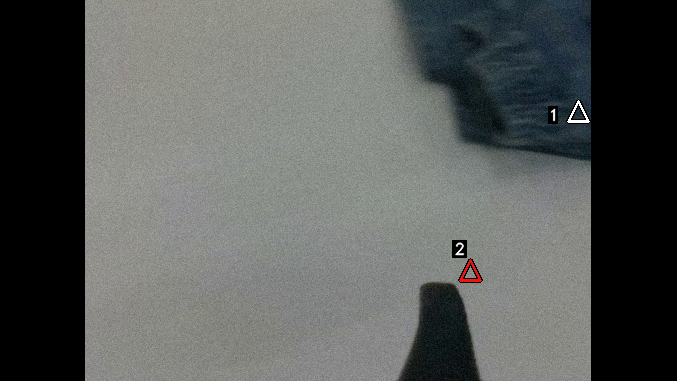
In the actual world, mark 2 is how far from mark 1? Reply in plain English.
I get 14.3cm.
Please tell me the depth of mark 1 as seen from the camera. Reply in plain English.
Roughly 45.1cm from the viewpoint.
